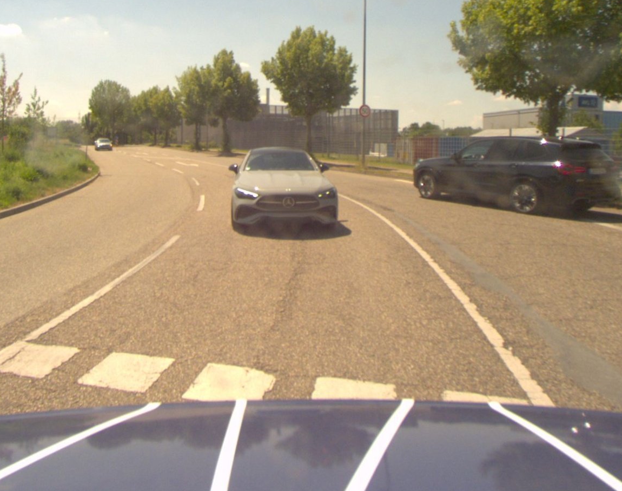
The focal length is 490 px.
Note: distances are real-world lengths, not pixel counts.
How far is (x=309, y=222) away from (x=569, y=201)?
5368mm

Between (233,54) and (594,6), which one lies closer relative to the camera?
(594,6)

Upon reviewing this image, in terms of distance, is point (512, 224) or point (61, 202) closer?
point (512, 224)

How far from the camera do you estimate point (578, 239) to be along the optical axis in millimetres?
9343

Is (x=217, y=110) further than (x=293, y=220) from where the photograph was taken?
Yes

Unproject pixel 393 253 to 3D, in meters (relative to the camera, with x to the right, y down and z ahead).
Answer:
(1.16, 0.07, 7.80)

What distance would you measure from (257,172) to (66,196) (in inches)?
251

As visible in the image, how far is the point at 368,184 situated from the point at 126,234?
37.5 ft

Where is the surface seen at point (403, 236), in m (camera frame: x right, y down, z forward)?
(1.55, -0.22, 9.19)

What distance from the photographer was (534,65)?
14.6m

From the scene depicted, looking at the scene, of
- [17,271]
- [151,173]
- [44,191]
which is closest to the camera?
[17,271]

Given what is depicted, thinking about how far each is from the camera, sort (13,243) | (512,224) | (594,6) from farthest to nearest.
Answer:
(594,6)
(512,224)
(13,243)

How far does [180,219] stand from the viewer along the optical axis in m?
10.5

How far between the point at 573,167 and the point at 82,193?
13106 mm

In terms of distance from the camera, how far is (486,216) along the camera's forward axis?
1150 centimetres

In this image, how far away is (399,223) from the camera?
10587 millimetres

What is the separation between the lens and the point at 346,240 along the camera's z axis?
8.74 m

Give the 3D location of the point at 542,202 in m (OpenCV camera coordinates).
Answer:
(4.59, -0.96, 10.82)

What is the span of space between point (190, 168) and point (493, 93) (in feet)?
51.3

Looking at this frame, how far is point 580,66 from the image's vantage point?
525 inches

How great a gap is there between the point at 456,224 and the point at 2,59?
19114 millimetres

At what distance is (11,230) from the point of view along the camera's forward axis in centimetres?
881

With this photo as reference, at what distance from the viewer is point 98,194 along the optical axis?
47.4 ft
